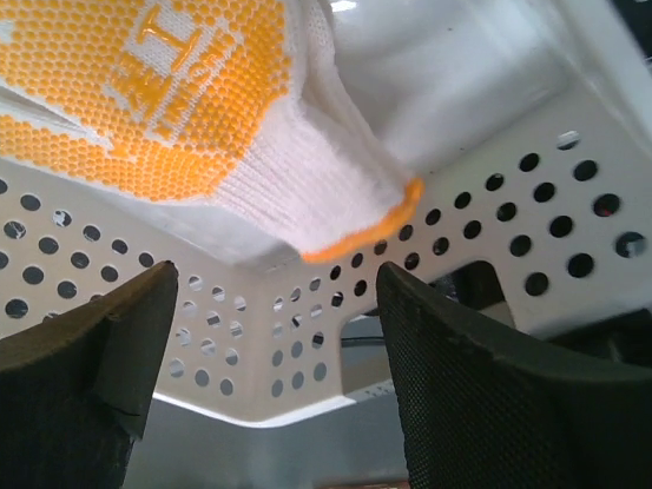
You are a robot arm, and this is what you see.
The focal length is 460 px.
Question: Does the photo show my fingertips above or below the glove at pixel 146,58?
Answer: below

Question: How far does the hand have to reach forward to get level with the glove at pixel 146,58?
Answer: 0.061 m

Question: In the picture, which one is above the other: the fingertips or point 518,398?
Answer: the fingertips

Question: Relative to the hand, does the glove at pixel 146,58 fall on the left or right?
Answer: left

